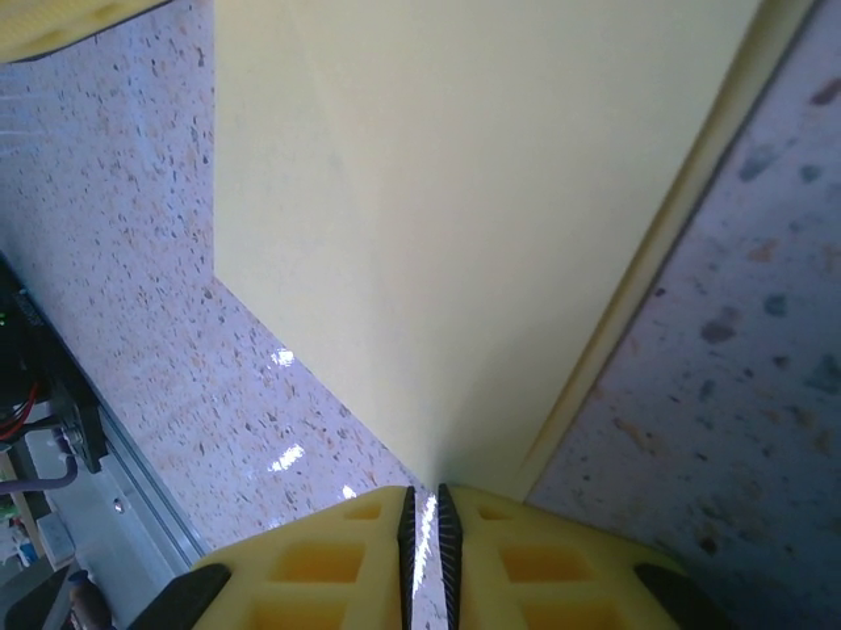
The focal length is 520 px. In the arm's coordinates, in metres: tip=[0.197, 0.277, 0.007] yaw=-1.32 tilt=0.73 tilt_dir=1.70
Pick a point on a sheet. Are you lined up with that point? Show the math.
Sheet: at (475, 197)
Spot straight below the gripper: (440, 502)
Offset right in the picture ≈ 0.007 m
Offset up in the picture ≈ 0.057 m
Picture right, in the arm's axes = (cos(yaw), sin(yaw)) = (cos(-1.32), sin(-1.32)) = (0.248, -0.969)
Picture up, in the arm's axes = (-sin(yaw), cos(yaw)) = (0.969, 0.248)
Move = offset right · picture right + offset up · picture up = 0.007 · (0.248, -0.969) + 0.057 · (0.969, 0.248) = (0.057, 0.007) m
New position = tip + move = (0.197, 0.277) + (0.057, 0.007) = (0.254, 0.284) m
Distance to move = √(0.057² + 0.007²) = 0.057 m
Lined up (within 0.02 m)? 0.057 ≥ 0.02, so no
